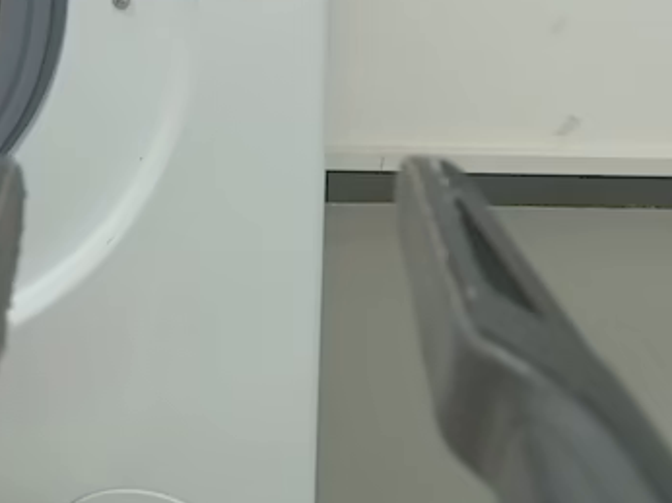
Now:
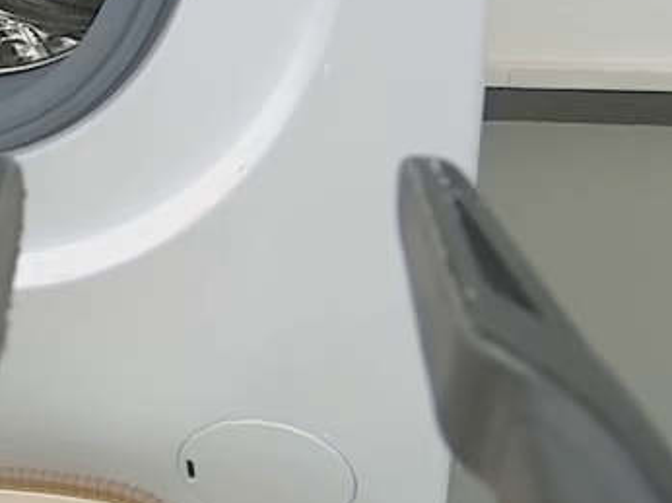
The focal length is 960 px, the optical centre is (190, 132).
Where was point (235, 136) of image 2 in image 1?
[104, 211]
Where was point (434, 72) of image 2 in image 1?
[278, 154]
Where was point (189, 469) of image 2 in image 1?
out of view
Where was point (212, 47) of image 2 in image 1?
[81, 128]
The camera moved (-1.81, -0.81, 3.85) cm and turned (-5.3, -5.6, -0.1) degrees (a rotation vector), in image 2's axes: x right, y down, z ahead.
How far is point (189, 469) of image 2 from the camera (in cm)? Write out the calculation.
In image 1: out of view, so can't triangulate
Estimated depth: about 62.0 cm
